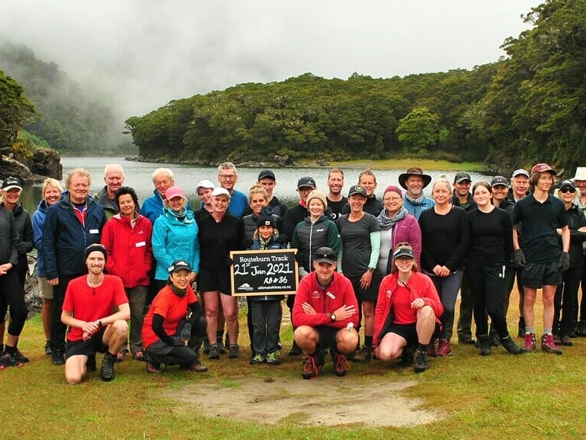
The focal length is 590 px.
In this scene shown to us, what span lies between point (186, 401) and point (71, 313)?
188 centimetres

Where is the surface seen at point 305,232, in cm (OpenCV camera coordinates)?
(15, 16, 736)

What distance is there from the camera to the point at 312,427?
198 inches

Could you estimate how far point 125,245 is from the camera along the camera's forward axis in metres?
7.33

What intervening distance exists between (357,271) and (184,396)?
2.53m

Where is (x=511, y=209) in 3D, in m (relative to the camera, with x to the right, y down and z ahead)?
(3.04, -0.15, 8.18)

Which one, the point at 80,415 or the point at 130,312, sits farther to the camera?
the point at 130,312

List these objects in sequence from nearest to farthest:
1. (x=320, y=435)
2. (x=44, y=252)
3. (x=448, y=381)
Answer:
(x=320, y=435) → (x=448, y=381) → (x=44, y=252)

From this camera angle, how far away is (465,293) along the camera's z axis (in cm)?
849

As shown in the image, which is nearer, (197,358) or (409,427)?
(409,427)

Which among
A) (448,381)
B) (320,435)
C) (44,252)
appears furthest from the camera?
(44,252)

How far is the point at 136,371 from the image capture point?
23.2ft

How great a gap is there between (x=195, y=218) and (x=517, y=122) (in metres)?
64.3

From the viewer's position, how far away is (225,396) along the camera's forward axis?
612cm

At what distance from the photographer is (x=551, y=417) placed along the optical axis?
4.89 m

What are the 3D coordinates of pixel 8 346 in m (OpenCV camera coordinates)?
(-3.52, 1.57, 7.49)

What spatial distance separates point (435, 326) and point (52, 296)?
4762 mm

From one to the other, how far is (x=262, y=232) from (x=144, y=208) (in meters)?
1.76

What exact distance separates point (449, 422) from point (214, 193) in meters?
3.88

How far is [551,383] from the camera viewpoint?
5.81 metres

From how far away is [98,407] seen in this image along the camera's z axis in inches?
227

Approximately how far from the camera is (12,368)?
7.27 metres
